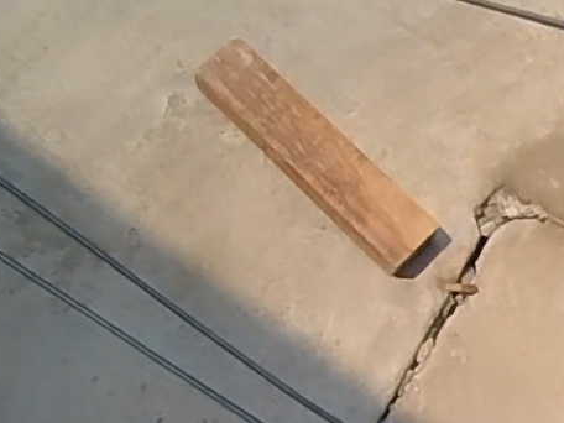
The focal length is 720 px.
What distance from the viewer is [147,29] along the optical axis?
3.178 feet

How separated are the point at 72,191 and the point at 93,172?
0.036 m

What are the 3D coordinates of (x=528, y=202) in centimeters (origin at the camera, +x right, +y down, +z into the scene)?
(30.7, -1.2, 90.0)

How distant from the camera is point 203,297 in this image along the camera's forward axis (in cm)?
86.3

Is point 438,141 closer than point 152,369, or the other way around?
point 152,369

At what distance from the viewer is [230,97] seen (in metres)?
0.882

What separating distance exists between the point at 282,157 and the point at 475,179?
0.247 m

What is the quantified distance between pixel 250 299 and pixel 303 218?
122 mm

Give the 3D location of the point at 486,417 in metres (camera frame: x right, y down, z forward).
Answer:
(0.235, 0.236, 0.828)

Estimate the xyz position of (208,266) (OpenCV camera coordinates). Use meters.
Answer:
(-0.090, 0.067, 0.879)

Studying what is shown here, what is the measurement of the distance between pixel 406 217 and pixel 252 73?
26.1 centimetres

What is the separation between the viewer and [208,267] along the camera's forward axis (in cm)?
87.8

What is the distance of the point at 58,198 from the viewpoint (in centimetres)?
89.8

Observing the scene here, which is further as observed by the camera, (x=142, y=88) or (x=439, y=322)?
(x=142, y=88)

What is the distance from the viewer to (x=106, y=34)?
978 millimetres

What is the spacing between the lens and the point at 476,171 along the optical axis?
90.7 centimetres

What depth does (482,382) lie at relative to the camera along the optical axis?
0.841 metres

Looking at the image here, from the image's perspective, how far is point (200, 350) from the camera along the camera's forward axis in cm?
83.9

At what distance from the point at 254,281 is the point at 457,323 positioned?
247 millimetres

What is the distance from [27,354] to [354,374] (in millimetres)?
385

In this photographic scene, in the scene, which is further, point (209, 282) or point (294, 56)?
point (294, 56)
